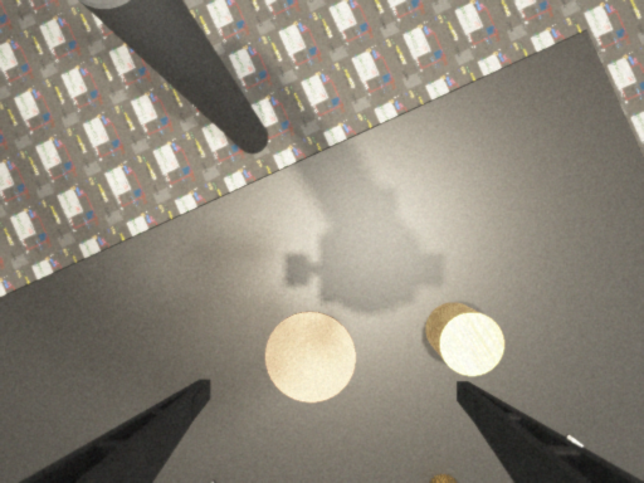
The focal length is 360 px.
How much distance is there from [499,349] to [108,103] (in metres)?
1.125

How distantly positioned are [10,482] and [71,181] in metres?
0.843

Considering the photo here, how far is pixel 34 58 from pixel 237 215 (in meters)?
1.076

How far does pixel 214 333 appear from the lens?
37.8cm

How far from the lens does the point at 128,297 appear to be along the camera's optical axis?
0.381 m

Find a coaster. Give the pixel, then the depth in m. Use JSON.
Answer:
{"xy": [310, 356], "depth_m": 0.370}

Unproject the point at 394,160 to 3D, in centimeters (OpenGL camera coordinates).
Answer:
(7.3, 8.2, -36.8)

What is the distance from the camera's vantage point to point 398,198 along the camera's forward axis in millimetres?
368

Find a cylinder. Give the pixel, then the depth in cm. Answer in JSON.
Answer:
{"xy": [464, 338], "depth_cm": 31.7}

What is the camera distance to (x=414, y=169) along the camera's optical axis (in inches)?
14.46

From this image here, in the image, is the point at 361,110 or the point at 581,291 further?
the point at 361,110

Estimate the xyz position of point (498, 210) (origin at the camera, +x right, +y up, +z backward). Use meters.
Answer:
(0.178, 0.031, -0.365)

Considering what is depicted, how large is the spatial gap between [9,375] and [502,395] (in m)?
0.517

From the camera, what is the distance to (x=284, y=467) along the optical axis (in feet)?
1.236

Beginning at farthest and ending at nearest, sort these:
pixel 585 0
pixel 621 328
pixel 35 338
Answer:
1. pixel 585 0
2. pixel 35 338
3. pixel 621 328

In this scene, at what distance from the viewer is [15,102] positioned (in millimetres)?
1019

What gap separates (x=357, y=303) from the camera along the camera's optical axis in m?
0.371

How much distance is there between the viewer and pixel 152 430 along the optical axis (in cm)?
8.5

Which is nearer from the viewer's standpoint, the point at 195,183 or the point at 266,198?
the point at 266,198
